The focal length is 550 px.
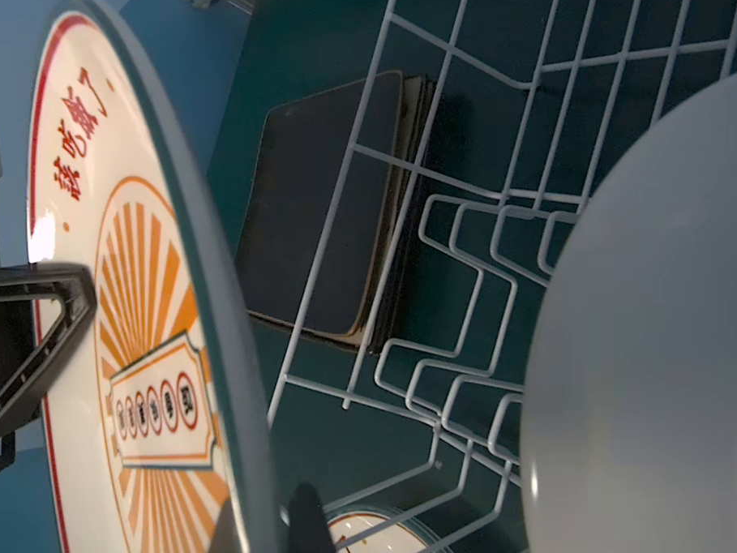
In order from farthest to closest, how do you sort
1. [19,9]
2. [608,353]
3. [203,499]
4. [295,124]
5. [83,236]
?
[19,9], [295,124], [83,236], [608,353], [203,499]

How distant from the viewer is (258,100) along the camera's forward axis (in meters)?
0.679

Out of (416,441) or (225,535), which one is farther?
(416,441)

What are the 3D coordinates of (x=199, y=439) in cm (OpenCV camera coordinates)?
(-4.2, 3.7, 13.2)

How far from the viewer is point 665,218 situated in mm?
153

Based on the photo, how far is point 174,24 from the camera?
751 millimetres

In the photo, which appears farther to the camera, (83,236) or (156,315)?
(83,236)

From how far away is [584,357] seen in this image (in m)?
0.153

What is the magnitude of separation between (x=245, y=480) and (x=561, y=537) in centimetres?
11.1

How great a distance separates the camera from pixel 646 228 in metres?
0.153

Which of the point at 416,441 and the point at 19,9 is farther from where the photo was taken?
the point at 19,9

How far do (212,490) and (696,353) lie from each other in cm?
11.8

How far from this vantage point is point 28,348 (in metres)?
0.211

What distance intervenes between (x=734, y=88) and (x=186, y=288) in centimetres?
15.0

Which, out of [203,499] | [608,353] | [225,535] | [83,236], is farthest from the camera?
[83,236]

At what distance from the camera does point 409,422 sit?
1.348 feet

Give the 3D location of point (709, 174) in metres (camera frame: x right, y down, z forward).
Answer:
(0.082, -0.025, 0.155)

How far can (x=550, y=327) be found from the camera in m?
0.155

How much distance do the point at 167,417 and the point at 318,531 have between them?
0.081 metres

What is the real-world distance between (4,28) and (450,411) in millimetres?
689

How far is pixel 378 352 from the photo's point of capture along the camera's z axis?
1.425 feet

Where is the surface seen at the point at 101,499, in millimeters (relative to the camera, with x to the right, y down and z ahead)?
(-95, 74, 186)

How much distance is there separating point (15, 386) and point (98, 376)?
4.5 cm
